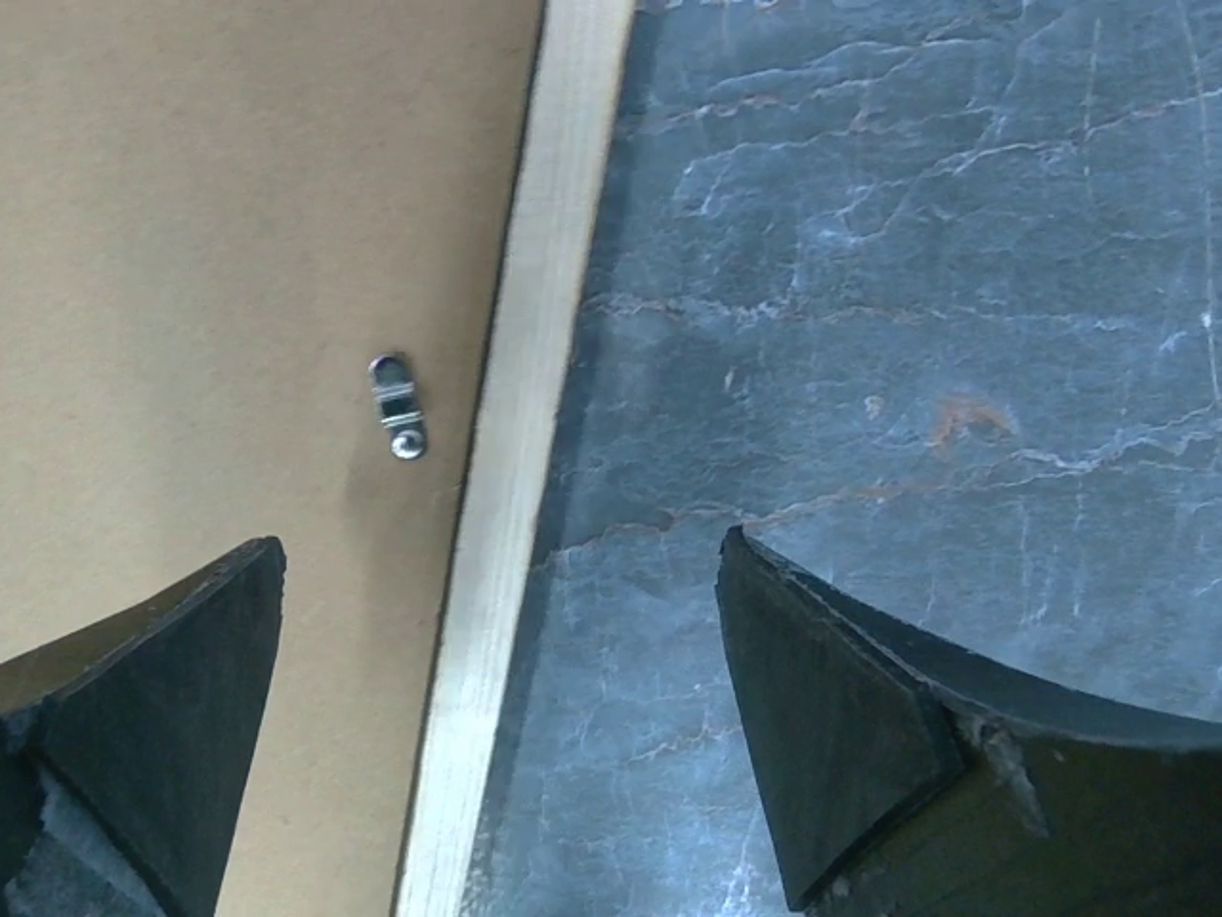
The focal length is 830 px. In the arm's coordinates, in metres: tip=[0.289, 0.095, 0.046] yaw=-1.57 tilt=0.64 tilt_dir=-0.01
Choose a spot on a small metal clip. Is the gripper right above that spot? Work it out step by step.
Small metal clip: pixel (400, 405)
Going straight down, the gripper lands at: (499, 496)
Offset right in the image ≈ -0.021 m
Offset up in the image ≈ 0.020 m
Image right, in the arm's axes = (cos(yaw), sin(yaw)) = (cos(-1.57), sin(-1.57)) = (0.001, -1.000)
Image up, in the arm's axes = (-sin(yaw), cos(yaw)) = (1.000, 0.001)
Move = offset right × image right + offset up × image up = -0.021 × (0.001, -1.000) + 0.020 × (1.000, 0.001) = (0.020, 0.021) m
New position = tip + move = (0.289, 0.095) + (0.020, 0.021) = (0.309, 0.116) m
Length of the move = √(0.020² + 0.021²) = 0.029 m
Lined up (within 0.02 m)? 0.029 ≥ 0.02, so no
